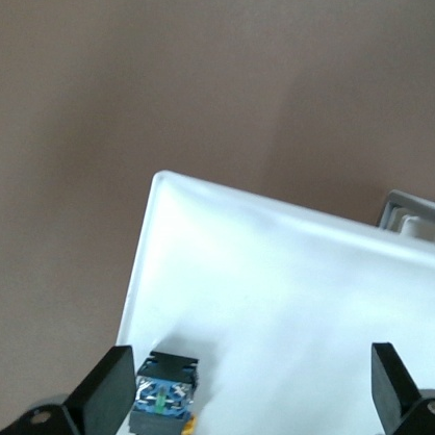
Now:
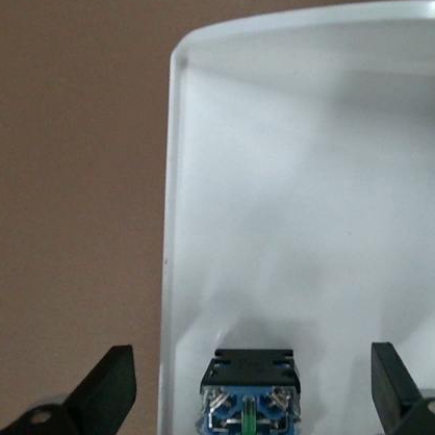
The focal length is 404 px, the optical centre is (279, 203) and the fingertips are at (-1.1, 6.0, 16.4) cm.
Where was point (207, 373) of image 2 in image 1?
[142, 366]
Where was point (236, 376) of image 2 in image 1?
[159, 372]
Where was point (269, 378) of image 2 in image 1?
[177, 377]
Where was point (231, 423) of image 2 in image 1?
[150, 398]
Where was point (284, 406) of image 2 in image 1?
[183, 394]
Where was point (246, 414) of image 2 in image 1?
[159, 395]
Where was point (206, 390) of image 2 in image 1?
[139, 378]
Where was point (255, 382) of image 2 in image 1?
[168, 378]
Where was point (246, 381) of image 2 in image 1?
[163, 376]
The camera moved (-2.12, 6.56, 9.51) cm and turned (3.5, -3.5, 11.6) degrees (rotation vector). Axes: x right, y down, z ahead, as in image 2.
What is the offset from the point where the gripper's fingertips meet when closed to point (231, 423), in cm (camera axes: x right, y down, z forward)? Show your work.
Same point in image 1: (150, 398)
Lens distortion: small, but the shift is too small to rely on once the turn is undone
Depth by eye: about 17.3 cm
Right of the camera = (x - centre x) * depth / focal length = (231 - 279) * 17.3 / 404 = -2.1 cm
Down from the camera = (y - centre y) * depth / focal length = (423 - 203) * 17.3 / 404 = 9.4 cm
From the fingertips = (right, down, depth) - fingertips = (-2.1, 9.4, 17.3) - (-1.1, 6.0, 16.4) = (-1.0, 3.4, 0.9) cm
Between the fingers? no
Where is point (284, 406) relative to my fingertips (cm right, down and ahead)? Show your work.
Same point in image 1: (183, 394)
Lens distortion: small
Without the rotation = (183, 394) rotated by (-3.5, 3.5, -11.6) degrees = (249, 436)
Shift in x = 249 - 284 = -35 px
Pixels from centre = 249 - 279 = -30 px
Depth = (focal length * move right - pixels from centre * move ahead) / shift = (404 * (-2.12) - (-30) * 9.51) / (-35) = (-856.48 - (-285.3)) / (-35) = -571.18 / (-35) = 16.3 cm
Right of the camera = (x - centre x) * depth / focal length = (284 - 279) * 16.3 / 404 = 0.2 cm
Down from the camera = (y - centre y) * depth / focal length = (406 - 203) * 16.3 / 404 = 8.2 cm
From the fingertips = (right, down, depth) - fingertips = (0.2, 8.2, 16.3) - (-1.1, 6.0, 16.4) = (1.3, 2.2, -0.1) cm
Between the fingers? no
